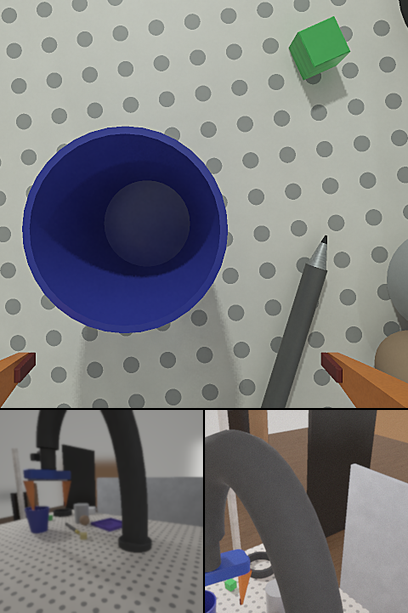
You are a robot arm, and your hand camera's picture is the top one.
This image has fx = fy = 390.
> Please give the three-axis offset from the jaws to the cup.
left 3 centimeters, up 4 centimeters, forward 8 centimeters
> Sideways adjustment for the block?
right 8 centimeters
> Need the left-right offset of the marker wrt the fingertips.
right 7 centimeters
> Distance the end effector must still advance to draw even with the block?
roughly 6 centimeters
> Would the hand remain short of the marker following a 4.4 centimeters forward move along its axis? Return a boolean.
true
